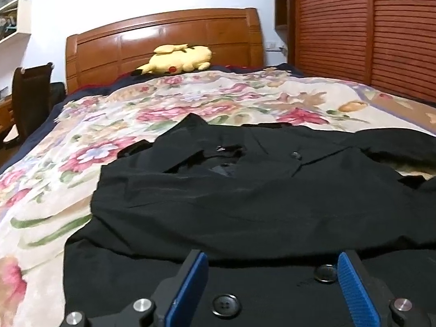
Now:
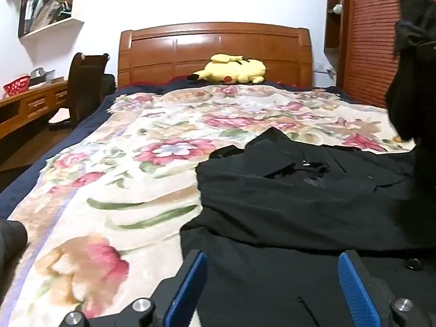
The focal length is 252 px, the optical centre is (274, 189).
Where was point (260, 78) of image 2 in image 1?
[207, 64]
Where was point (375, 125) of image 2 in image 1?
[319, 97]
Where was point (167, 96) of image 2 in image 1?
[112, 96]
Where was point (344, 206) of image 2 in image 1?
[244, 197]
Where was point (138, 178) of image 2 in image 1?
[55, 190]
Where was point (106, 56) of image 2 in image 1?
[49, 65]
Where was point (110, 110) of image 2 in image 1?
[57, 119]
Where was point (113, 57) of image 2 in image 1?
[58, 65]
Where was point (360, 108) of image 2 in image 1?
[307, 81]
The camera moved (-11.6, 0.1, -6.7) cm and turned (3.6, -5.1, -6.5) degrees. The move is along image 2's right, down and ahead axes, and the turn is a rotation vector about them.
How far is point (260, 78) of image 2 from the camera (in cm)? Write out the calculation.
Match in image 1: (207, 64)
Lens distortion: too large to triangulate
Depth ~ 151.0 cm
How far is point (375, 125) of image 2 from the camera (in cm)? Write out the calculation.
Match in image 1: (319, 97)
Lens distortion: too large to triangulate
Depth ~ 84.2 cm
